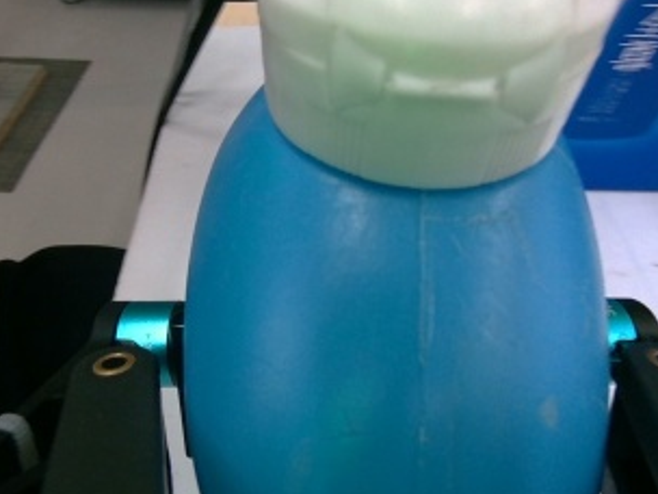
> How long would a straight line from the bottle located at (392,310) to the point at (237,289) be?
2.2 centimetres.
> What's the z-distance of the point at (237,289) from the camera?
6.7 centimetres.
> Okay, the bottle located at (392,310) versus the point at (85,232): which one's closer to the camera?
The bottle located at (392,310).
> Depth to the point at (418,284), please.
6.2 centimetres.
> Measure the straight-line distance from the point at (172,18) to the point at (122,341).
193.1 centimetres.
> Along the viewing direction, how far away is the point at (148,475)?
5.2 centimetres.
